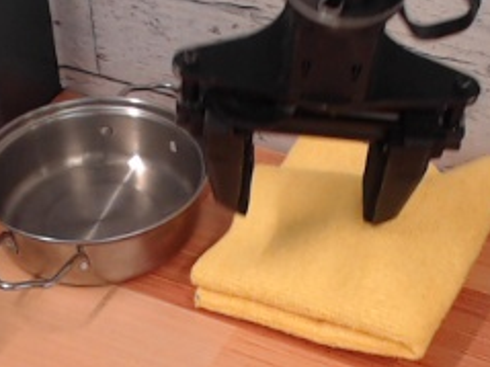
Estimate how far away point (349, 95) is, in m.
0.412
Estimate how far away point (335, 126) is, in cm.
43.5
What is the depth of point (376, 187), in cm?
46.7
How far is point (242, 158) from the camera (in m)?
0.438
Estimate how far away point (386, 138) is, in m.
0.440
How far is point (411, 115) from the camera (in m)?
0.428
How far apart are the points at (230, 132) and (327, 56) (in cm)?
4.7
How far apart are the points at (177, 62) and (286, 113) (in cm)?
4.2
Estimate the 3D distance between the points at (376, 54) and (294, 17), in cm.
2.9
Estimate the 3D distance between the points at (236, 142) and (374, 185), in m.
0.067
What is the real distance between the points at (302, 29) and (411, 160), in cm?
7.1
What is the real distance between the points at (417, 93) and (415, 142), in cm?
1.8
